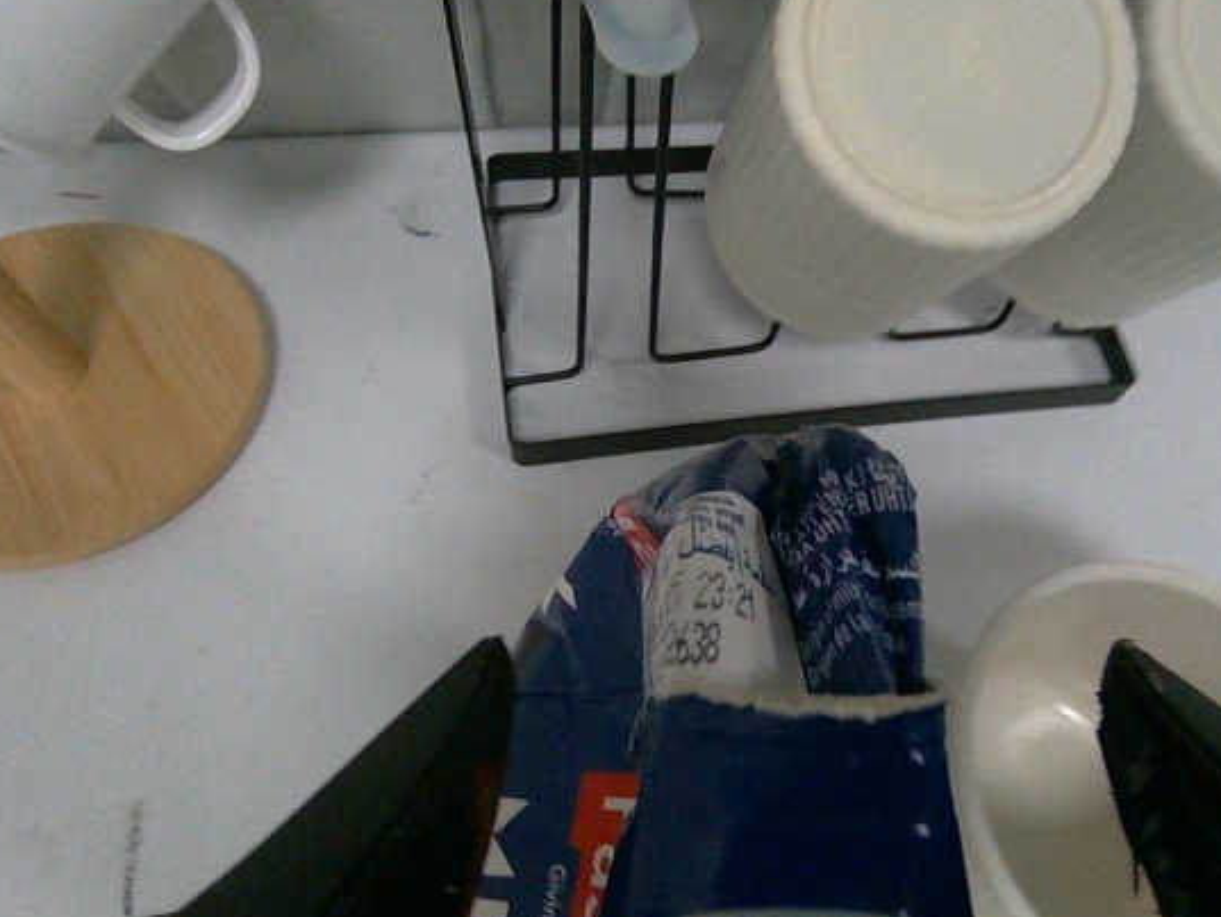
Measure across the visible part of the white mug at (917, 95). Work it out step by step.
Actual size ≈ 7.4 cm
Opposite edges: (758, 54), (1119, 148)
Size in the image = √((1119 − 758)² + (148 − 54)²) = 373 px
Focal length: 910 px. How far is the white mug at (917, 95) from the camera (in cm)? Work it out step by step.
Depth = focal length × actual size / size in the image = 910 × 7.4 / 373 = 18.1 cm
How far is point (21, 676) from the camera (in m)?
0.249
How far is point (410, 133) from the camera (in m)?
0.357
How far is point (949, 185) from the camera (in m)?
0.173
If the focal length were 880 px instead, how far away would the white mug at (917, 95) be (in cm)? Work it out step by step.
Depth = focal length × actual size / size in the image = 880 × 7.4 / 373 = 17.5 cm
